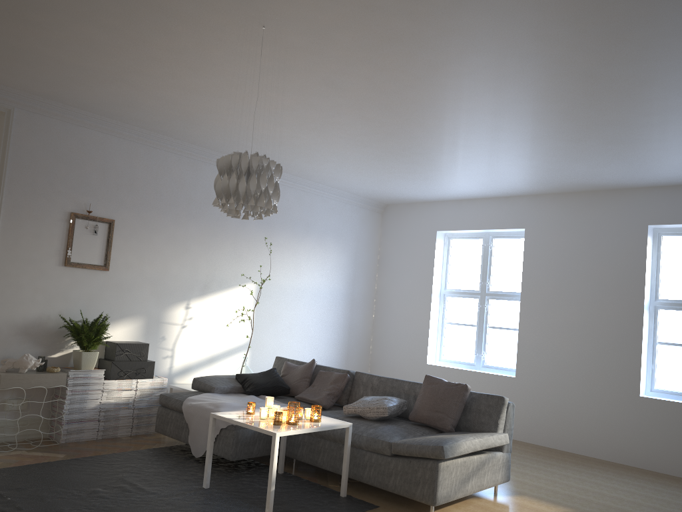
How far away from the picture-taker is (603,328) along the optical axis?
614 centimetres

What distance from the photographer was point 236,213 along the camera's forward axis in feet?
10.5

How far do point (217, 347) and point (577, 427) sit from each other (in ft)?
12.7

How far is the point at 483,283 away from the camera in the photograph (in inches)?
289

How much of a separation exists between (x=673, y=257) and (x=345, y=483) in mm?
4188

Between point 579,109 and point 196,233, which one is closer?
point 579,109

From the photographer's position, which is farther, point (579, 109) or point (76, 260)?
point (76, 260)

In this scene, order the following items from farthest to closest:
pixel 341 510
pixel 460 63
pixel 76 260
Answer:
pixel 76 260, pixel 341 510, pixel 460 63

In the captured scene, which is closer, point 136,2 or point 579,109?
point 136,2

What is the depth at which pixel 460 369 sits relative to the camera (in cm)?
720

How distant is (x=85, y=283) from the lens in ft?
17.0

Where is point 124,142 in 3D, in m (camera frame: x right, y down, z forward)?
(-2.00, -1.13, 5.45)

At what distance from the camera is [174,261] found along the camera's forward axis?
5854 mm

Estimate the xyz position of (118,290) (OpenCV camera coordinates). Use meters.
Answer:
(-2.04, 0.23, 5.43)

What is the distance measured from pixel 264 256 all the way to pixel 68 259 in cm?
221

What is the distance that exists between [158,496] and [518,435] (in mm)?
4283

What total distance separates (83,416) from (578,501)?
13.2 feet

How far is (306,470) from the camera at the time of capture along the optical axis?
4.65 m

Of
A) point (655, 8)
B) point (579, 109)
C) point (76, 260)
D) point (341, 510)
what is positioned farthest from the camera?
point (76, 260)

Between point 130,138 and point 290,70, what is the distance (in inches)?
91.4

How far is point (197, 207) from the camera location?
604 cm

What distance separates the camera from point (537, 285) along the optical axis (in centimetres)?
667

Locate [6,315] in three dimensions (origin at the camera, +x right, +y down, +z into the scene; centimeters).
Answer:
(-268, 40, 473)
